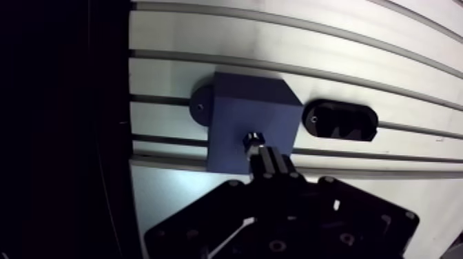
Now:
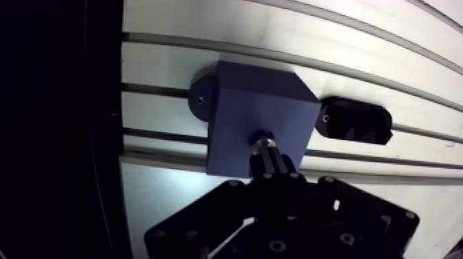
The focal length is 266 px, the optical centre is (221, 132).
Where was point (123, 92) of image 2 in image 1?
[132, 102]
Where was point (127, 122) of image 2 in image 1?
[136, 129]
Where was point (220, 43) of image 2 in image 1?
[216, 56]
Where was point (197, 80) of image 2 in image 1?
[196, 90]
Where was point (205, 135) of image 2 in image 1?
[205, 138]
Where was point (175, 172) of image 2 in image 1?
[180, 172]
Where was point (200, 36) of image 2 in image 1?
[198, 51]
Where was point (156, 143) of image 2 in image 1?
[162, 147]
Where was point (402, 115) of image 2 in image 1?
[387, 113]
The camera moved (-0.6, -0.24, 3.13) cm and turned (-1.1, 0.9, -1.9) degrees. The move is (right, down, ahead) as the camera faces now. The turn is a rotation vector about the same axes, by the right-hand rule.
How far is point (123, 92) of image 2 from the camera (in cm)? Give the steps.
Same point in image 1: (132, 102)
Lens distortion: too large to triangulate
Depth ~ 24.5 cm
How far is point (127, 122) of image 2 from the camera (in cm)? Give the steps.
Same point in image 1: (136, 129)
Lens distortion: small
Corrected for the turn = (136, 129) rotated by (1.1, -0.9, 1.9) degrees = (132, 121)
Shift in x = 132 - 127 = 5 px, too small to triangulate
Depth ~ 26.2 cm
